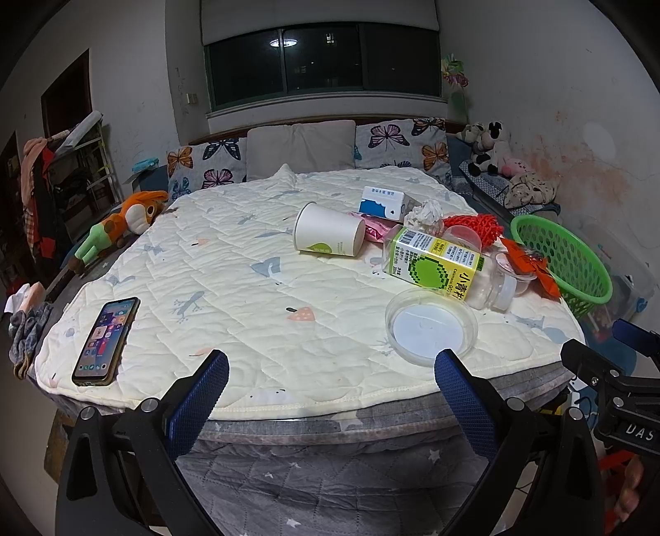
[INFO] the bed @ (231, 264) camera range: 36 cm
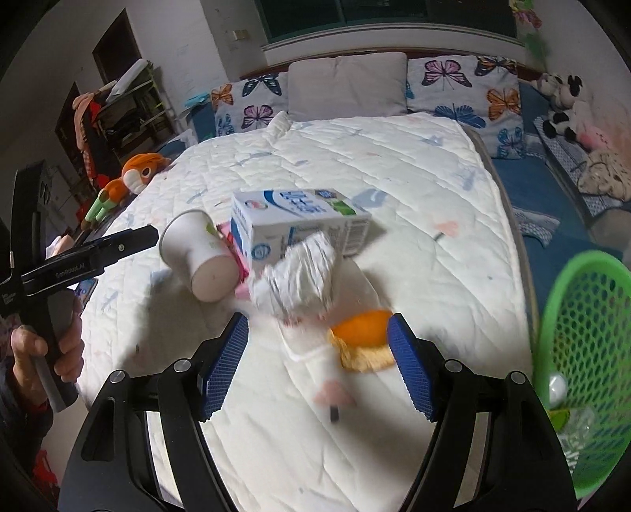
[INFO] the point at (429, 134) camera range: 36 cm
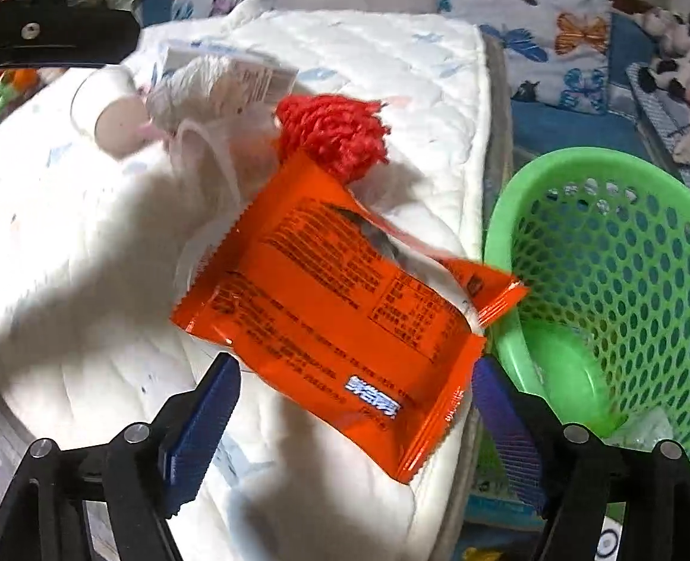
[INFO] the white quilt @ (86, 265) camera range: 19 cm
